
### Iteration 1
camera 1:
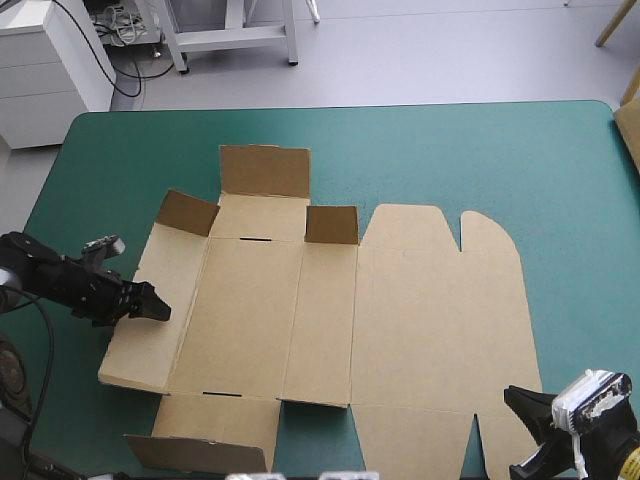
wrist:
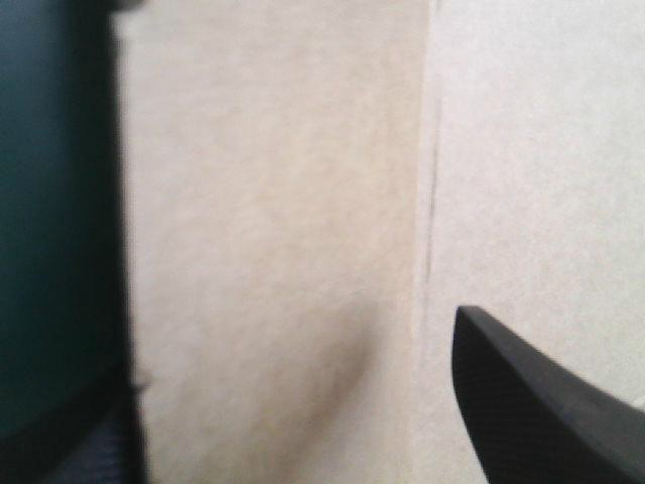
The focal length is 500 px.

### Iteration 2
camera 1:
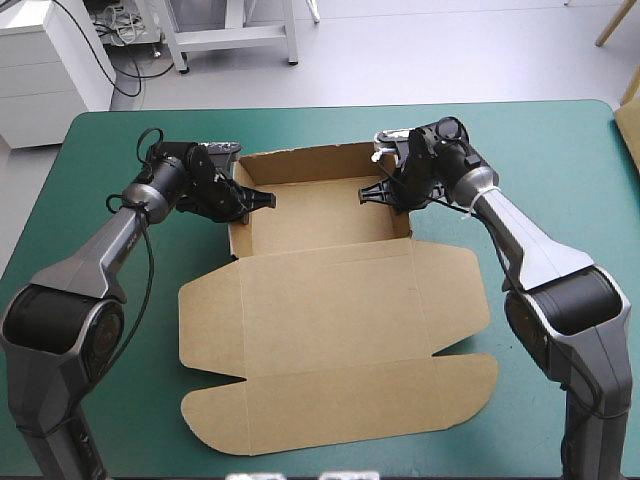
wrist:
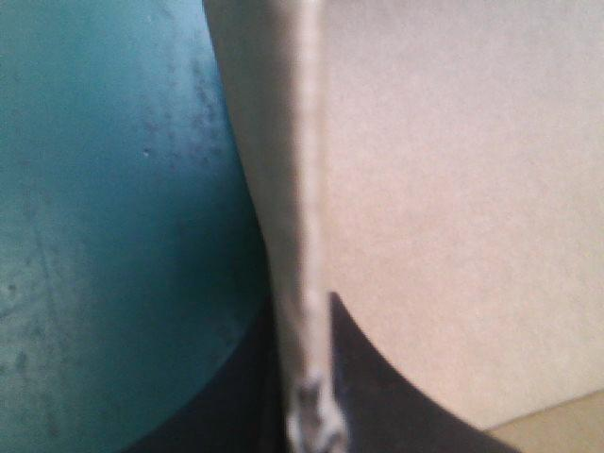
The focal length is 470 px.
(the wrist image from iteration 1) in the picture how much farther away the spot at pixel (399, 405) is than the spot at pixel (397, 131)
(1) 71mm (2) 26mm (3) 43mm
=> 2
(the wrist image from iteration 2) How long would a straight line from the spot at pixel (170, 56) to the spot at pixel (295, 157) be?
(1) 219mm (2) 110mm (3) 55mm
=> 3
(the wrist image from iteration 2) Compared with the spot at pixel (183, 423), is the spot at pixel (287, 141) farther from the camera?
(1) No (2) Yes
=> 2
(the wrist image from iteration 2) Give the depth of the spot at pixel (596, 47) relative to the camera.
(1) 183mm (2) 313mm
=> 1
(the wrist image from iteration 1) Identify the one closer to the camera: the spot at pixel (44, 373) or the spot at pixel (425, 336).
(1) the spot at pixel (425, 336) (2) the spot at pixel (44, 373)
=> 2
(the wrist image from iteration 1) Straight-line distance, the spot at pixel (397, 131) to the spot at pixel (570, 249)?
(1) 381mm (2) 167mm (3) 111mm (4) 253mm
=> 3
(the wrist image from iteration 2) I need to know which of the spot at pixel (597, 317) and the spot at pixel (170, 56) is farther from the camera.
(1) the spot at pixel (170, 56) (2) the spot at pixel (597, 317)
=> 2
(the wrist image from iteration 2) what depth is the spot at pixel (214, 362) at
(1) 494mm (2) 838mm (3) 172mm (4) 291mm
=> 3
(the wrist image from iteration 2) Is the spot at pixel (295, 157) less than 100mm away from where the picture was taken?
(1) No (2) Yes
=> 1
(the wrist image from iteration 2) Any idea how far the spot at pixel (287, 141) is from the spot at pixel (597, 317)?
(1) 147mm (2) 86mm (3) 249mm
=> 1
